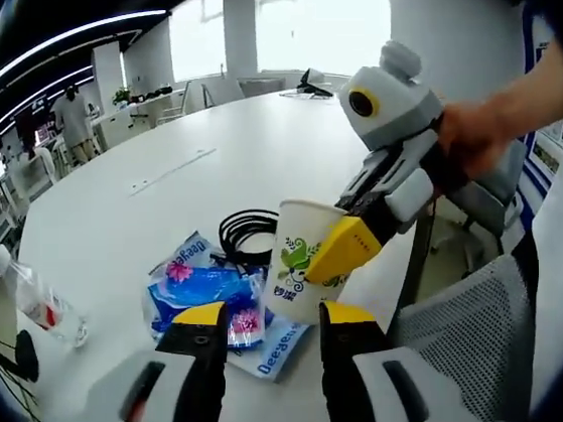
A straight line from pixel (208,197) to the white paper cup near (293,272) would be 33 centimetres long.
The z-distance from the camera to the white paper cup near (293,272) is 14 centimetres.
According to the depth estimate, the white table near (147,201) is 41 centimetres from the camera.
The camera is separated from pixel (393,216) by 12 centimetres.
